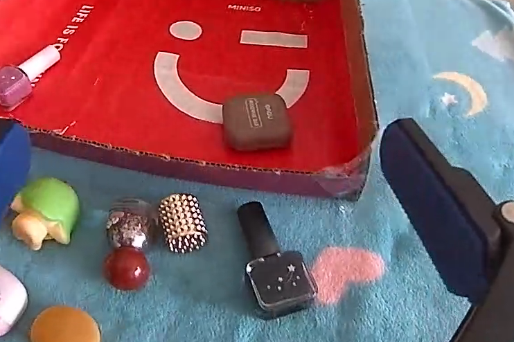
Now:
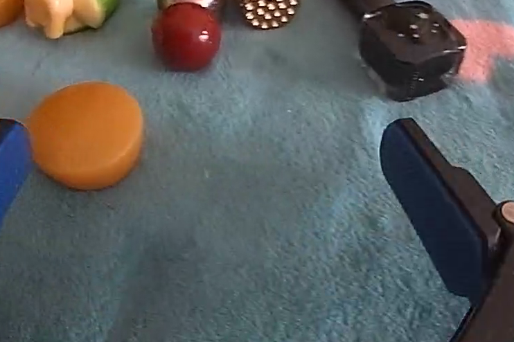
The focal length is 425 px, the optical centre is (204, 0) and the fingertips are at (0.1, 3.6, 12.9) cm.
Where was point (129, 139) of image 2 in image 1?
out of view
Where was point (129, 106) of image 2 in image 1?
[90, 325]
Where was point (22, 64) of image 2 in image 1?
[16, 264]
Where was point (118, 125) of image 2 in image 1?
[86, 341]
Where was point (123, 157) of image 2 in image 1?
out of view
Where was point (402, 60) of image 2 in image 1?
[264, 305]
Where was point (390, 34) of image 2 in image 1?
[261, 284]
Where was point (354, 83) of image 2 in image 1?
[237, 302]
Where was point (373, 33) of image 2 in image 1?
[251, 282]
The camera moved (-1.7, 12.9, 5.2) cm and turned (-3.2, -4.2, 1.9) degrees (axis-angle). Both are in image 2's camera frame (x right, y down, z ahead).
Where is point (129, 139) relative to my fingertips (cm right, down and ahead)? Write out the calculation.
In image 1: out of view, so can't triangulate
Depth by eye ≈ 11.6 cm
Right of the camera ≈ -2.2 cm
Down from the camera ≈ 4.0 cm
Offset = (right, down, depth) - fingertips = (-2.2, 4.0, 11.6) - (0.1, 3.6, 12.9) = (-2.3, 0.4, -1.3) cm
Would closing now pinch that exact spot? maybe
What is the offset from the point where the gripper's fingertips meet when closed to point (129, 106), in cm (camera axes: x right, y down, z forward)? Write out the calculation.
In image 1: (90, 325)
Lens distortion: too large to triangulate
Depth by eye ≈ 12.6 cm
Right of the camera = (x - centre x) × depth / focal length = (129 - 204) × 12.6 / 425 = -2.2 cm
Down from the camera = (y - centre y) × depth / focal length = (106 - 0) × 12.6 / 425 = 3.1 cm
Offset = (right, down, depth) - fingertips = (-2.2, 3.1, 12.6) - (0.1, 3.6, 12.9) = (-2.3, -0.5, -0.3) cm
Would closing now pinch that exact spot? maybe
